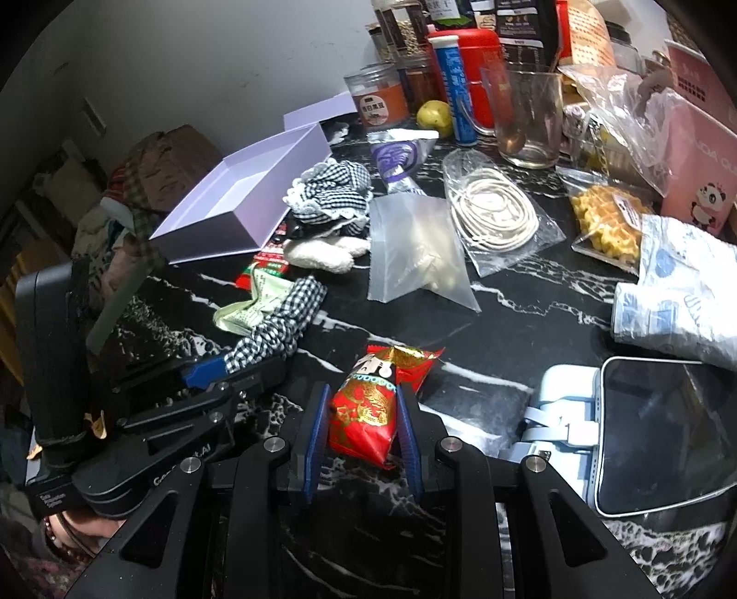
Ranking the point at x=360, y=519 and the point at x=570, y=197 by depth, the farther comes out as the point at x=570, y=197.
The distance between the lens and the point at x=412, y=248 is 15.7 cm.
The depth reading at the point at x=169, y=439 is 9.6 cm.
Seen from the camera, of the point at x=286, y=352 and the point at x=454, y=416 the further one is the point at x=286, y=352.
